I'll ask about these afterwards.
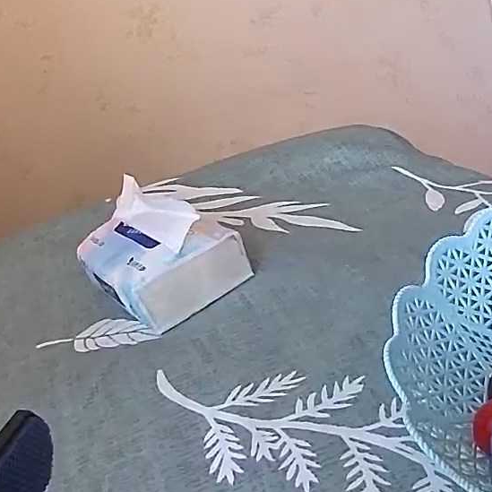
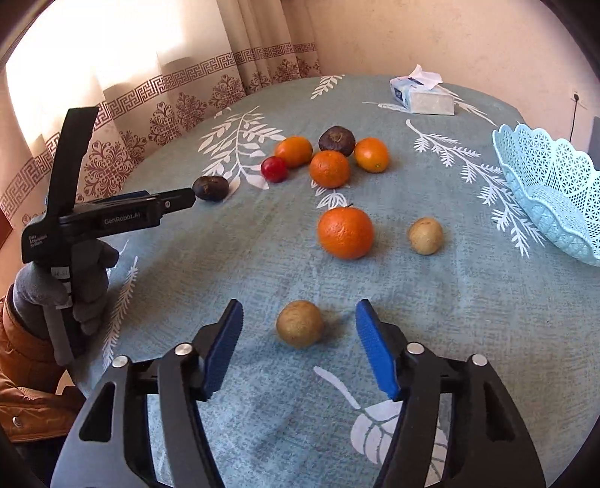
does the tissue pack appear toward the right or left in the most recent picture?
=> right
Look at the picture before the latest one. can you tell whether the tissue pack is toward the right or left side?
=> left
